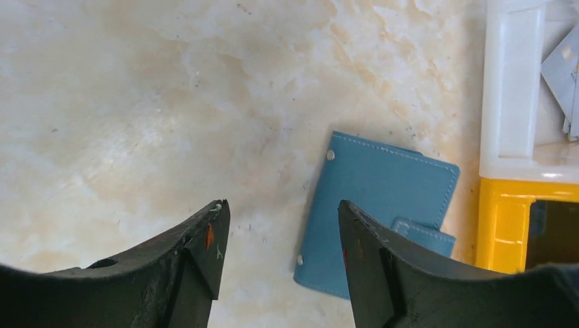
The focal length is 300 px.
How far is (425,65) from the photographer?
20.8 centimetres

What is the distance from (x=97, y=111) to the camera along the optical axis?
0.523ft

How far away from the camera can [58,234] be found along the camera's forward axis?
0.165m

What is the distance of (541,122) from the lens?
0.800 ft

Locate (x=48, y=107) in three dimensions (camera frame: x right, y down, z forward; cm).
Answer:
(-12.7, -3.1, 15.3)

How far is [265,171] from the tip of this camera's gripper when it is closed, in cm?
4.6

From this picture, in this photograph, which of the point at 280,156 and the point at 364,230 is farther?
the point at 280,156

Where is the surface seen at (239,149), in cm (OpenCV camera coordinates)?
(-3.1, -1.0, 18.4)

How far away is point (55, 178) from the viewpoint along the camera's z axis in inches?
6.28

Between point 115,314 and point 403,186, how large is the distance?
16.4 centimetres

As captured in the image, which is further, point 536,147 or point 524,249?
point 536,147

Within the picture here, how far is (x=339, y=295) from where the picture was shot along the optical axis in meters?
0.193

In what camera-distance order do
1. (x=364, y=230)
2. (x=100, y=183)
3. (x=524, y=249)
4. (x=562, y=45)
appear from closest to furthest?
(x=364, y=230) < (x=100, y=183) < (x=524, y=249) < (x=562, y=45)

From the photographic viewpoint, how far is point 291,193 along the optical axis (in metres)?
0.198

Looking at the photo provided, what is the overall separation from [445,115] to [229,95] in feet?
0.522

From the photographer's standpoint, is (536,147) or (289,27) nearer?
(289,27)

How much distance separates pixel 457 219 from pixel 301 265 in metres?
0.140

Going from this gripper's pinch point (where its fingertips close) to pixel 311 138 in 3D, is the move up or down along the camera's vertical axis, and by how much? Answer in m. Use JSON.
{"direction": "up", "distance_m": 0.039}

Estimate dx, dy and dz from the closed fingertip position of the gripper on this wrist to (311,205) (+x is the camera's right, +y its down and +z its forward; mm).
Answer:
(19, 6, 54)

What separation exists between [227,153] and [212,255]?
0.258 ft

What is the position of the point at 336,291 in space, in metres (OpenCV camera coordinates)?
(0.030, 0.082, 0.192)

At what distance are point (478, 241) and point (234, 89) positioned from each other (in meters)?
0.205

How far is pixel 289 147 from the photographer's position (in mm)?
192

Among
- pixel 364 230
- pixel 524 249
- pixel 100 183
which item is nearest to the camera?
pixel 364 230

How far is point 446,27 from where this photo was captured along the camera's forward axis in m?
0.208

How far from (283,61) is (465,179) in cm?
17.3

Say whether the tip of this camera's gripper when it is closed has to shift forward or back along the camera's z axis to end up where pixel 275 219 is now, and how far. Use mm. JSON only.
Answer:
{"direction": "forward", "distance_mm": 49}
